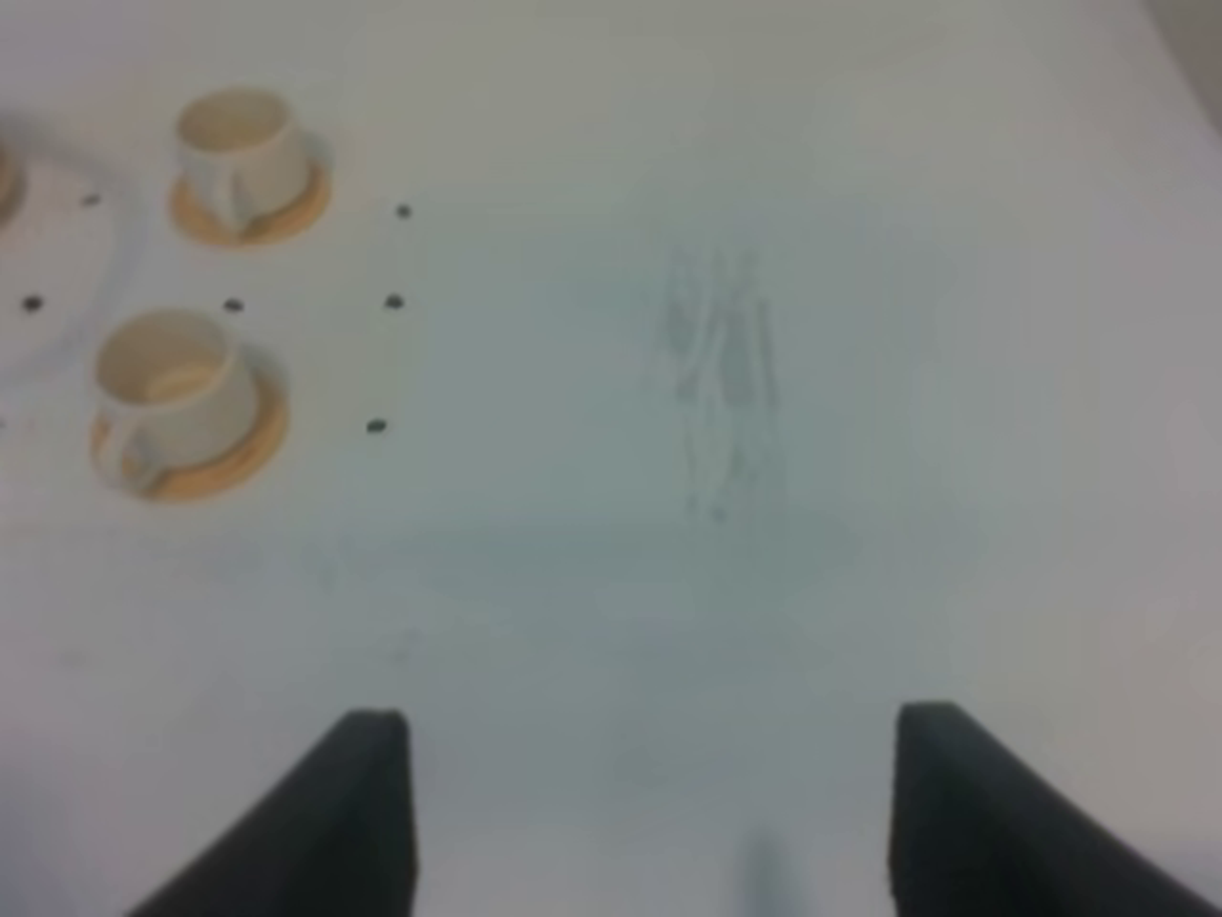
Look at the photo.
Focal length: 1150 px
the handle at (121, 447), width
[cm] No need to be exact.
2 cm.
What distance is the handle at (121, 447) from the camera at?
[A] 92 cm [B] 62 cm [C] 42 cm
C
